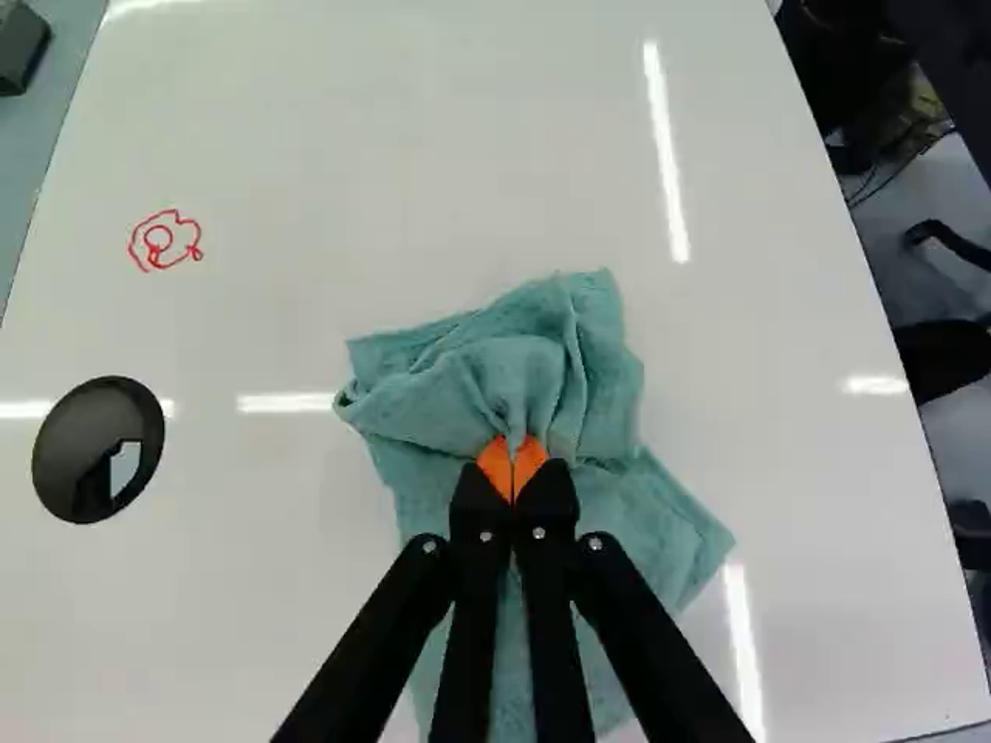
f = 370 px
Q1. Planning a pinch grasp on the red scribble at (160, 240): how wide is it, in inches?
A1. 2.1

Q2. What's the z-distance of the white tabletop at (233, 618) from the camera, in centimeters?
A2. 19.6

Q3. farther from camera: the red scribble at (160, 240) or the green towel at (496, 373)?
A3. red scribble

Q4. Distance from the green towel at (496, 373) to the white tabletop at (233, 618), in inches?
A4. 7.8

